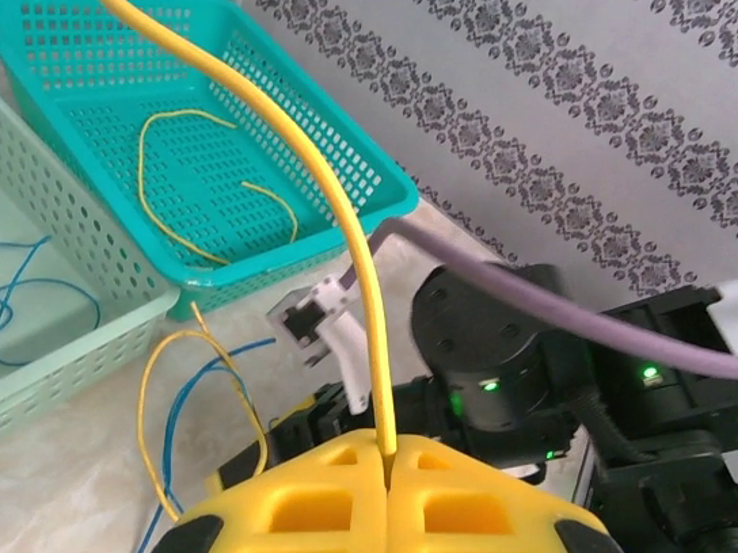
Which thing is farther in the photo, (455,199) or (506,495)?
(455,199)

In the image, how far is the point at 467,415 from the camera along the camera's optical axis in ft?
0.788

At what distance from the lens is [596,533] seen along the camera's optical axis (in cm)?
6.1

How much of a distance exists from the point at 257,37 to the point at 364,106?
0.724ft

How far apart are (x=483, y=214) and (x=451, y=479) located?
697 mm

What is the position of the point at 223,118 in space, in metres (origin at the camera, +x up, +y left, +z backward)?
(0.181, 0.167, -0.612)

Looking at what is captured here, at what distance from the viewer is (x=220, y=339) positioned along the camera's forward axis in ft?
1.441

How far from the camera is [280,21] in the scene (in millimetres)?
763

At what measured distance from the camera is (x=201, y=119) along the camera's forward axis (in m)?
0.598

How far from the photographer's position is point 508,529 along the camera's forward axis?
0.218 ft

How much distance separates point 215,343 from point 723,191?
0.559 m

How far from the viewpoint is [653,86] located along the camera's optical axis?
0.564 meters

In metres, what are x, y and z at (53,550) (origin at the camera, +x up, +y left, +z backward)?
(-0.157, 0.180, -0.309)

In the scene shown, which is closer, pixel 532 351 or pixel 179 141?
pixel 532 351

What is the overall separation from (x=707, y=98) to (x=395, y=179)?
0.347 metres

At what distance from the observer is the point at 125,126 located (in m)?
0.544

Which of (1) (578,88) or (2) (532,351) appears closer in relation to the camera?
(2) (532,351)
